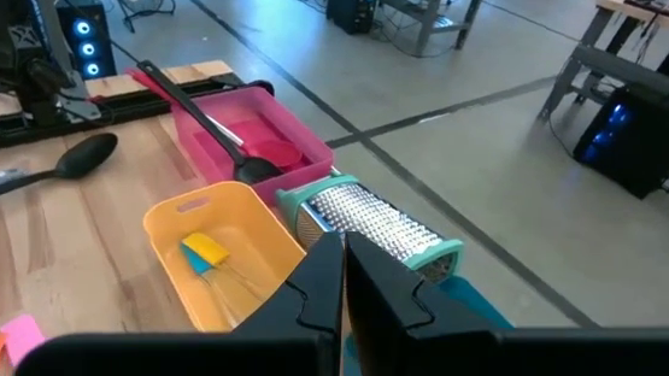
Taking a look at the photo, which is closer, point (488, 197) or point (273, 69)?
point (488, 197)

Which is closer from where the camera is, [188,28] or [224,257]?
[224,257]

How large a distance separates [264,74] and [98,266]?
8.238 feet

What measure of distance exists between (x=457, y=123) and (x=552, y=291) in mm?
1309

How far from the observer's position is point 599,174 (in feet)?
8.225

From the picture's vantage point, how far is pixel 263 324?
0.060m

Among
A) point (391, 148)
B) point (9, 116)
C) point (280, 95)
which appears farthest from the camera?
point (280, 95)

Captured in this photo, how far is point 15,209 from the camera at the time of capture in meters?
0.527

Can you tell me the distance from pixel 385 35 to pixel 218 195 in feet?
11.861

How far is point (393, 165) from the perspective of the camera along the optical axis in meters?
2.234

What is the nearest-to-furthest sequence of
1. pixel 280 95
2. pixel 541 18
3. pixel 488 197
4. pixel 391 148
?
pixel 488 197 → pixel 391 148 → pixel 280 95 → pixel 541 18

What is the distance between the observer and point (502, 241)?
6.326 ft

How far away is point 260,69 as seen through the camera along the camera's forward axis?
2.870 meters

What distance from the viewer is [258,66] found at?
2.897 m

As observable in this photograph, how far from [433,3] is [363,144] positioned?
164.4cm

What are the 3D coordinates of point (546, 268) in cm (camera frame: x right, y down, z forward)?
(96.9, 36.7, 184.7)

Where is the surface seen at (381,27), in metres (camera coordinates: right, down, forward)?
(0.452, -1.559, 3.829)

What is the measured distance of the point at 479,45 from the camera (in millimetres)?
3928

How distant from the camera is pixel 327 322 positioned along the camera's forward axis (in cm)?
6.1

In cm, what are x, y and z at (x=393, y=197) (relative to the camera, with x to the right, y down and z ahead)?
(29.9, 4.6, 203.7)

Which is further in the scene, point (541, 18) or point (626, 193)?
point (541, 18)

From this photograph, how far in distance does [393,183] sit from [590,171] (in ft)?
4.389

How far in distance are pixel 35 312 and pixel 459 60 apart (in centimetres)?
367.4
